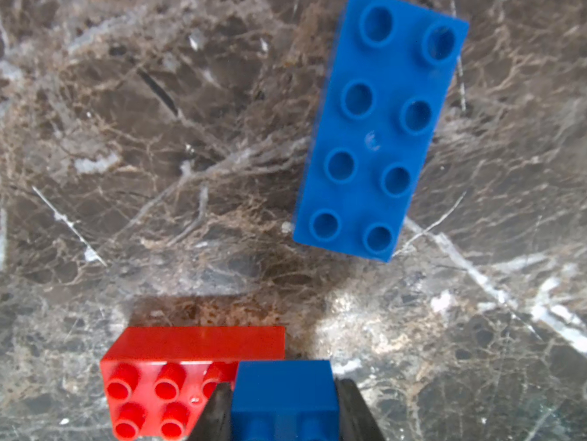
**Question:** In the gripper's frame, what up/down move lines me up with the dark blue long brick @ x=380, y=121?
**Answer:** Up by 3.0 inches

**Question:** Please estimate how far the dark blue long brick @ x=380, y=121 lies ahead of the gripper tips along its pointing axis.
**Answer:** 0.9 inches

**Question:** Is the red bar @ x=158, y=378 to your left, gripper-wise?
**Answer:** Yes

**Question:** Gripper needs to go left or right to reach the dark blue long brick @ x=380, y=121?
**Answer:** Right

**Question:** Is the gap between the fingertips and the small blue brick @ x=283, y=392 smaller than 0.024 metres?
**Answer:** Yes

